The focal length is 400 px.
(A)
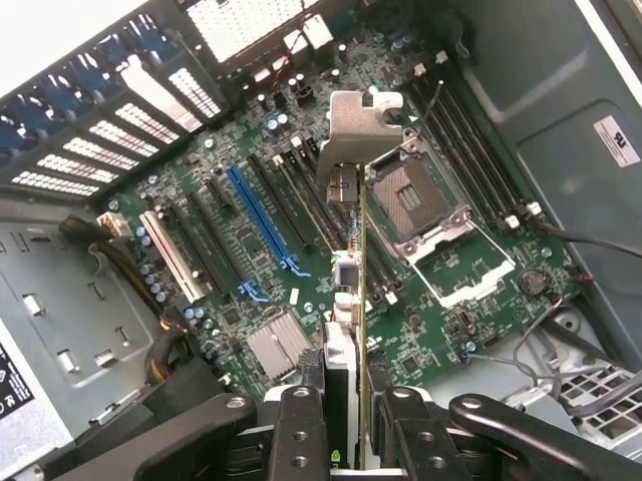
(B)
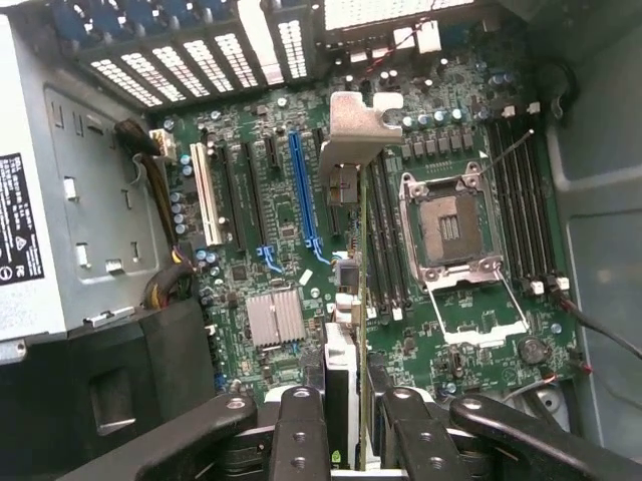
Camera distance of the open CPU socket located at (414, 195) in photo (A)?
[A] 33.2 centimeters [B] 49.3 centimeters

A

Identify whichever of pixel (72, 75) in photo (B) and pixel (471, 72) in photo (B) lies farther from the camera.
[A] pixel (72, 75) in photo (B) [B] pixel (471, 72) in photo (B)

B

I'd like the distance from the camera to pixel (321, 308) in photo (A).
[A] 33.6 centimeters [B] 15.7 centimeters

A

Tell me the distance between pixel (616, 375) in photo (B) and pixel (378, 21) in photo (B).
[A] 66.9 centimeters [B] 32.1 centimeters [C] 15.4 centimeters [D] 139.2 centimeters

B

